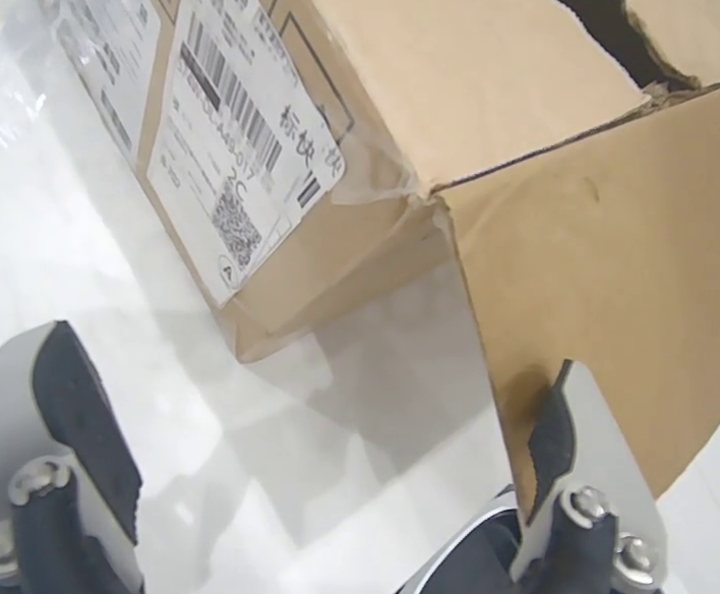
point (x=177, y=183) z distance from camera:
20.8 centimetres
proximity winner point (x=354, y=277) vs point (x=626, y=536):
point (x=626, y=536)
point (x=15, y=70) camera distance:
23.6 centimetres
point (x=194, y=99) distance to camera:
17.1 centimetres
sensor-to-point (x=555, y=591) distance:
6.8 centimetres
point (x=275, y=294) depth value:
18.2 centimetres
